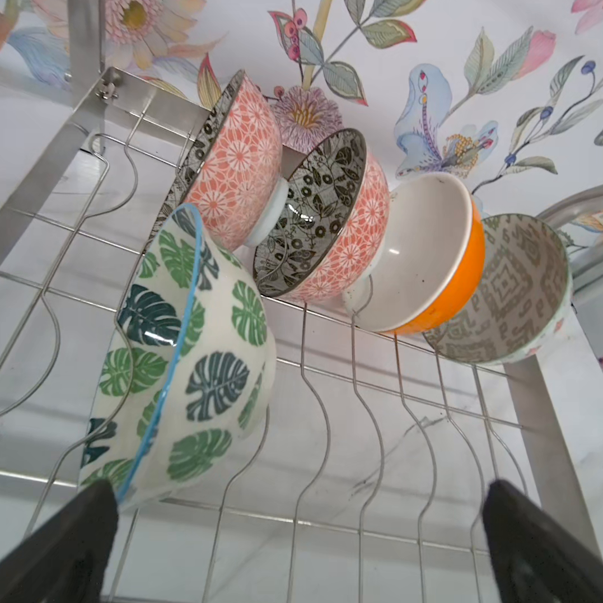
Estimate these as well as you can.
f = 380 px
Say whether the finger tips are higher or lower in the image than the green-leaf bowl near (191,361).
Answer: lower
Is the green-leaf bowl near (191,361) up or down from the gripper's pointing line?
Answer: up
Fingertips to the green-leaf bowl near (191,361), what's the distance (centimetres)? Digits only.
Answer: 4.7
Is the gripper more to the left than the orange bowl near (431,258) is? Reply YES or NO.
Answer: YES
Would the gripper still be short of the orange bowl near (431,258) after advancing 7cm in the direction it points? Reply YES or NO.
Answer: YES
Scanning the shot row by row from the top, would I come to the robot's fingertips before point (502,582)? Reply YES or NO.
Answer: YES
